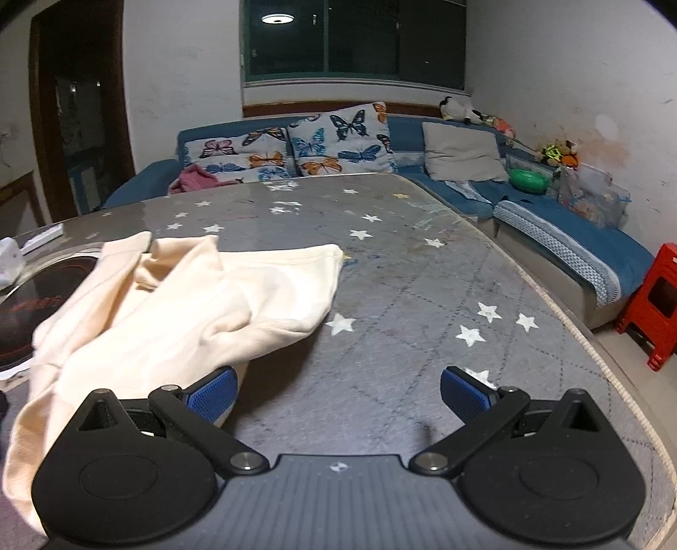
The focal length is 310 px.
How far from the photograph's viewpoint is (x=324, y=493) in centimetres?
4.7

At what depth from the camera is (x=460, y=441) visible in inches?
2.43

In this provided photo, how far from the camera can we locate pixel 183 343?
0.525 feet

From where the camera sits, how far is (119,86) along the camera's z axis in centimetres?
127.2

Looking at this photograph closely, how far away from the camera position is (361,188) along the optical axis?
1.673 feet

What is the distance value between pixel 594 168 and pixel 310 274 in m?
1.832

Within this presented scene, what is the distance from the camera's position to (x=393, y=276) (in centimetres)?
28.9

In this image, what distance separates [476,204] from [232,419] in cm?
157.9

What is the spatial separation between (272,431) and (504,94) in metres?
2.808

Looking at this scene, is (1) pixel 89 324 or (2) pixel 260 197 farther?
(2) pixel 260 197

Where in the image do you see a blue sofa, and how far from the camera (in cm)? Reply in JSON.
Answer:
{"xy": [563, 224], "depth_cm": 120.1}

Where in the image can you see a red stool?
(652, 305)

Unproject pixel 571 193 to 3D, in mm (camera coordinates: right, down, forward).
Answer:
(1324, -563, 1356)

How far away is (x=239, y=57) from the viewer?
1447 millimetres

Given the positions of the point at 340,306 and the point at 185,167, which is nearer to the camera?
the point at 340,306

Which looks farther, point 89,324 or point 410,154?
point 410,154

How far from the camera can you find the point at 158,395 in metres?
0.078

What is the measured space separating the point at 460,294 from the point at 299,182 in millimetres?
390

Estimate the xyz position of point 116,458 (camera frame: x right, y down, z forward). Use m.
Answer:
(-0.046, 0.034, 0.046)
